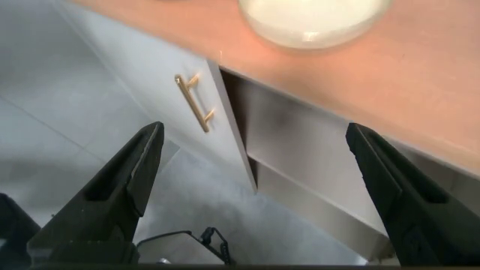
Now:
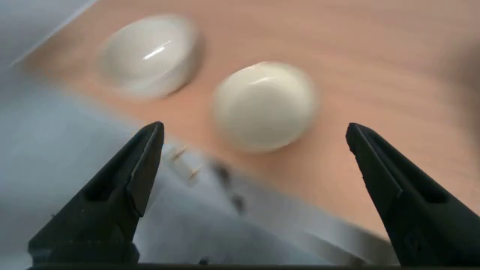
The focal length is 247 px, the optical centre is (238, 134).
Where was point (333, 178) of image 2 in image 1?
[413, 87]
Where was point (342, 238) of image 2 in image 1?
[377, 212]
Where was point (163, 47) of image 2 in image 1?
out of view
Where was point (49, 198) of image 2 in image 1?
[49, 147]
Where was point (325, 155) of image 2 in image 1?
[399, 60]
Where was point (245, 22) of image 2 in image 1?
out of view
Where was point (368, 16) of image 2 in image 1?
out of view
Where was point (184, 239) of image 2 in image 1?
[190, 210]
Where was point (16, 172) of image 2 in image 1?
[11, 110]
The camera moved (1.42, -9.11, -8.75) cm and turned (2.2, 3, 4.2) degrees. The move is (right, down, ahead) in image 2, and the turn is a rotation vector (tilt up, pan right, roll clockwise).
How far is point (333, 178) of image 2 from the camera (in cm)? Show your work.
Match in image 1: (413, 87)
Lens distortion: small
Without the rotation = (413, 87) rotated by (-2.2, -3, -4.2) degrees = (390, 87)
Parallax in y = 87 − 178 = -91 px
Pixels from centre = 87 − 134 = -47 px
Depth = (focal length × move down − pixels from centre × move ahead) ÷ parallax = (247 × (-9.11) − (-47) × (-8.75)) ÷ (-91) = (-2250.17 − 411.25) ÷ (-91) = -2661.42 ÷ (-91) = 29.2 cm
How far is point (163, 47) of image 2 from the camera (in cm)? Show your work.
Match in image 1: out of view, so can't triangulate
Depth by eye ≈ 42.5 cm
